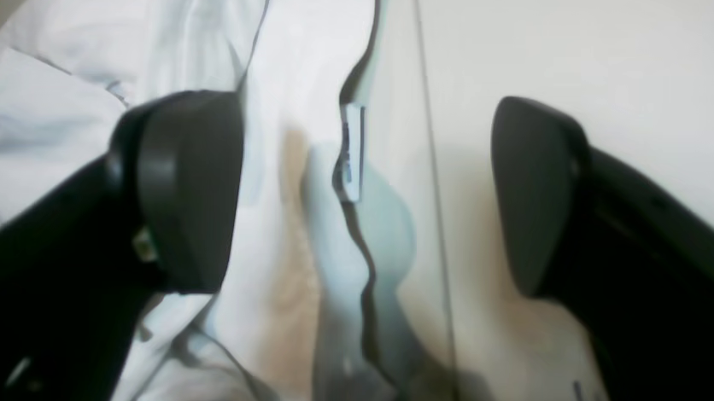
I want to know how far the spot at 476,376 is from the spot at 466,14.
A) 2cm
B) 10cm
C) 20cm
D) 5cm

B

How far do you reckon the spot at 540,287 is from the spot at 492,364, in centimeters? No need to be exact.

5cm

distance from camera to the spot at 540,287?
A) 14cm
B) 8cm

B

